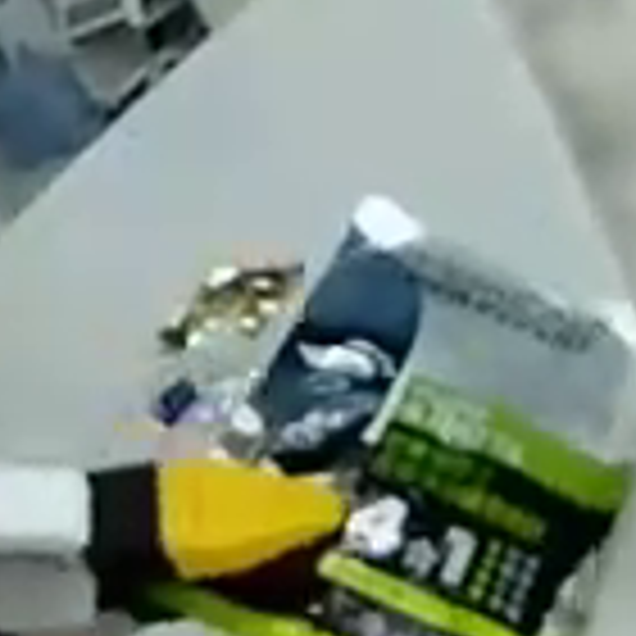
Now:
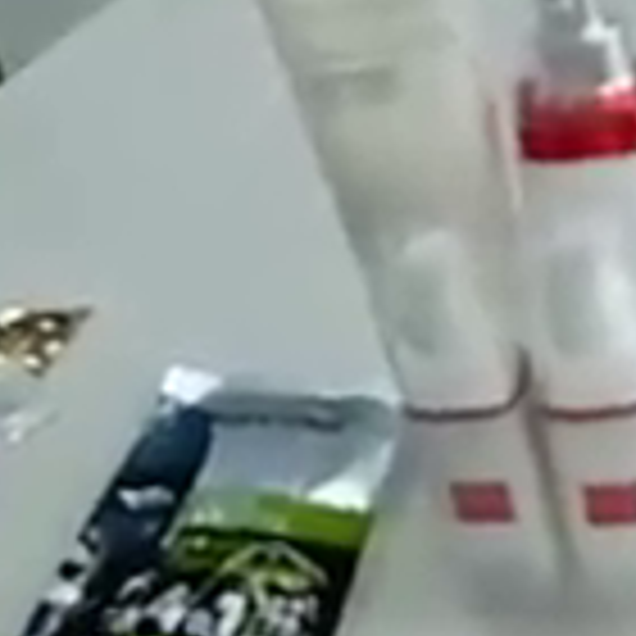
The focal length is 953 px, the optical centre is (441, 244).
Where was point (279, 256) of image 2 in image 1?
[505, 196]
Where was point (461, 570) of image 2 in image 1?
out of view
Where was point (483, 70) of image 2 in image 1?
out of view
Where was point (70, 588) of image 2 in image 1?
hidden
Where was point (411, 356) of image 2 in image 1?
out of view
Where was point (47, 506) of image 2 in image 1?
hidden
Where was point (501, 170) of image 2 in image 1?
out of view
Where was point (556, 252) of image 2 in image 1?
out of view
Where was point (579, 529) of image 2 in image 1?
out of view
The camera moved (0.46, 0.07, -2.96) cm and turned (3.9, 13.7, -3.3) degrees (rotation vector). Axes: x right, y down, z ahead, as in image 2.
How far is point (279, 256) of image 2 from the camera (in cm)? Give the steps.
In image 1: (505, 196)
Lens distortion: small
With the camera's turn undone = (505, 196) rotated by (-3.9, -13.7, 3.3) degrees = (276, 258)
Shift in x = 276 - 279 = -3 px, too small to triangulate
Depth by eye: about 46.0 cm
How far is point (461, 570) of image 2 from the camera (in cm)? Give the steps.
In image 1: out of view, so can't triangulate
Depth by eye: about 27.4 cm
